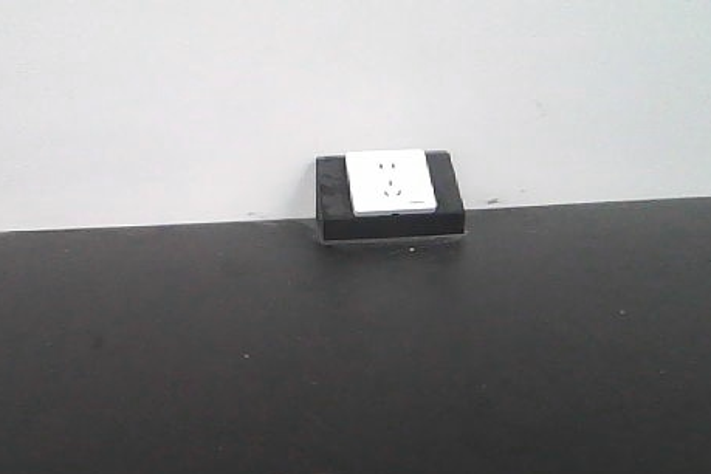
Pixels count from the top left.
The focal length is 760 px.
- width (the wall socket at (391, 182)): 3.5 in.
